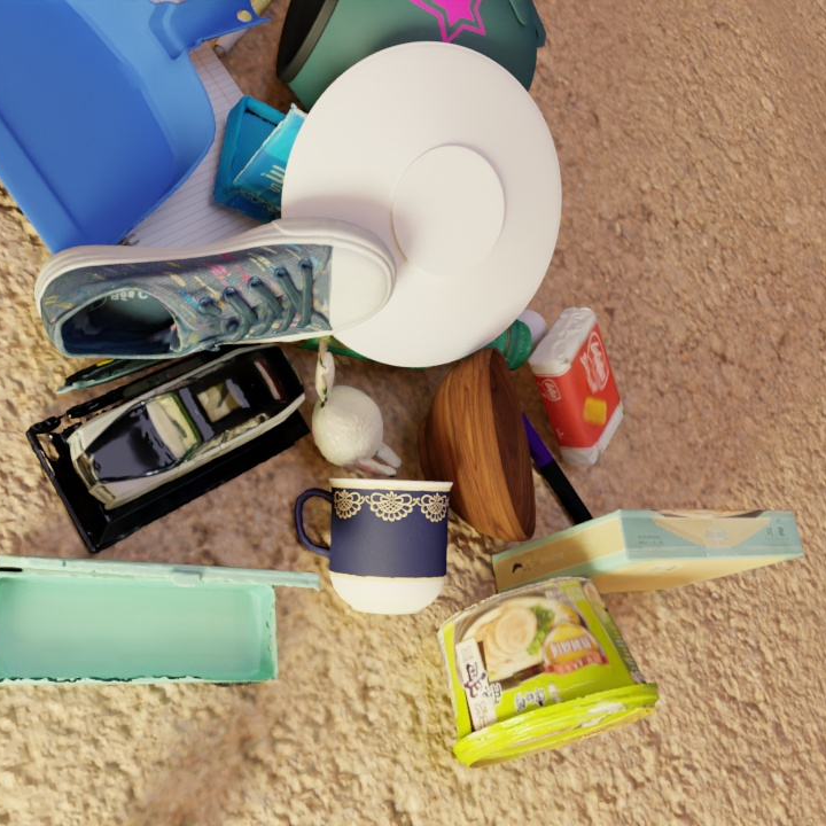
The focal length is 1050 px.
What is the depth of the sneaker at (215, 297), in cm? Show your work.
Opposite edges: (40, 313), (395, 265)
True span parallel to the image plane ~ 22.9 cm
Apparent span = sqrt((395 - 40)**2 + (313 - 265)**2) = 358 px
Distance from the camera = focal length * true span / apparent span = 1050 * 22.9 / 358 = 67.2 cm
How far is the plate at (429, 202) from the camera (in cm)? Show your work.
Opposite edges: (421, 42), (421, 367)
True span parallel to the image plane ~ 23.0 cm
Apparent span = 367 - 42 = 325 px
Distance from the camera = focal length * true span / apparent span = 1050 * 23.0 / 325 = 74.3 cm
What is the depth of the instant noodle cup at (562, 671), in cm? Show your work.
Opposite edges: (453, 753), (656, 685)
True span parallel to the image plane ~ 15.0 cm
Apparent span = sqrt((656 - 453)**2 + (753 - 685)**2) = 214 px
Distance from the camera = focal length * true span / apparent span = 1050 * 15.0 / 214 = 73.6 cm
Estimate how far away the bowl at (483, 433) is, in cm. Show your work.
Opposite edges: (483, 348), (521, 542)
True span parallel to the image plane ~ 15.0 cm
Apparent span = sqrt((521 - 483)**2 + (542 - 348)**2) = 198 px
Distance from the camera = focal length * true span / apparent span = 1050 * 15.0 / 198 = 79.5 cm
